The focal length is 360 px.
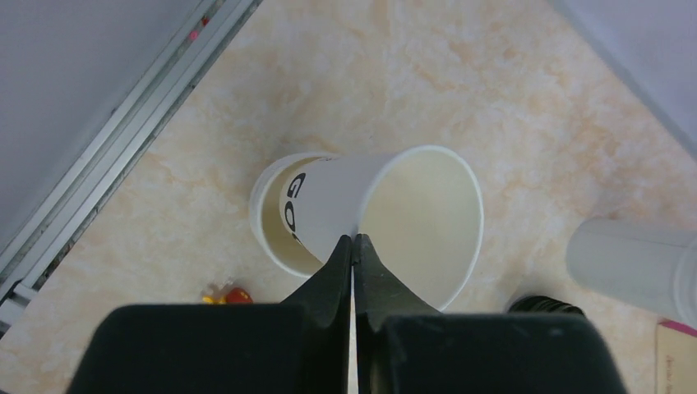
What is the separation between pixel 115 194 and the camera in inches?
13.76

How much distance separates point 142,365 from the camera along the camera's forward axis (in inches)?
1.18

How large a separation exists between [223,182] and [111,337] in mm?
361

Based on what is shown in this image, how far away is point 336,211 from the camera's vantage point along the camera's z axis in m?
0.158

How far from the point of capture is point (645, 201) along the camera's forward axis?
51.3cm

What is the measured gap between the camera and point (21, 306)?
34.2 cm

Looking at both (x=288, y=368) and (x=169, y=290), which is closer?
(x=288, y=368)

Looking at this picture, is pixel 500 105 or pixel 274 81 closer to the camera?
pixel 274 81

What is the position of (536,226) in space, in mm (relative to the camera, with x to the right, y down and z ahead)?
(242, 39, 470)

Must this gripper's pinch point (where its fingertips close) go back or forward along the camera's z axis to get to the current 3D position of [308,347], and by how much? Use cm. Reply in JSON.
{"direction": "back", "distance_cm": 11.3}

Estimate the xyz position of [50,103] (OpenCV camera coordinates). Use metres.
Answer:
(-0.251, -0.077, 0.290)

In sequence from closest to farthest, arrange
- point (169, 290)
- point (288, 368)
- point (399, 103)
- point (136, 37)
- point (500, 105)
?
point (288, 368)
point (136, 37)
point (169, 290)
point (399, 103)
point (500, 105)

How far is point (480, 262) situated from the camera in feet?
1.483

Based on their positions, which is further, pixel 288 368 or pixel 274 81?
pixel 274 81

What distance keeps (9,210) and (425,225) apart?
394 millimetres

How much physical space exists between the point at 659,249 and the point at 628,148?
18.2 cm

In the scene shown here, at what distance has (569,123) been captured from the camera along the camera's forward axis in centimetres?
47.3

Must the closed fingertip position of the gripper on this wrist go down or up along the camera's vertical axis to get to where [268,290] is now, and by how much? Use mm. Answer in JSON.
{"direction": "down", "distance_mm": 84}

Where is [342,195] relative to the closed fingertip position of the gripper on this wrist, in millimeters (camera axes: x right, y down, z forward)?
(-5, -20, 10)

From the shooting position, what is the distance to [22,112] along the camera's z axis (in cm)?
27.0

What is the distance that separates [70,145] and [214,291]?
204 mm

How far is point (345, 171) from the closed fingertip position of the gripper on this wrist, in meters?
0.039

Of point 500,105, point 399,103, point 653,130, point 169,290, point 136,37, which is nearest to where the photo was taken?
point 136,37

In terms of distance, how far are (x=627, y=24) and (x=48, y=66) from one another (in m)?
0.623

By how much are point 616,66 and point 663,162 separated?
16.4 centimetres

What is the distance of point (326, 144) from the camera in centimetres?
39.6

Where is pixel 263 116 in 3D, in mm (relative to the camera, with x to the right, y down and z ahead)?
(-97, -85, 378)
